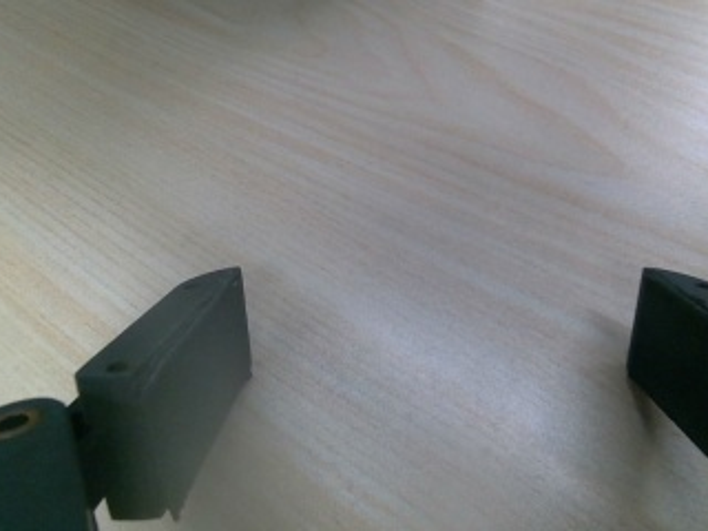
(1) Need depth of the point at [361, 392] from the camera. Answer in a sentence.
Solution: The point at [361, 392] has a depth from the camera of 10.1 cm.
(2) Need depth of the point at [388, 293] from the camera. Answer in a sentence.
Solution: The point at [388, 293] has a depth from the camera of 11.1 cm.
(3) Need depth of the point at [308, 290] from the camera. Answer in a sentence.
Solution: The point at [308, 290] has a depth from the camera of 11.3 cm.
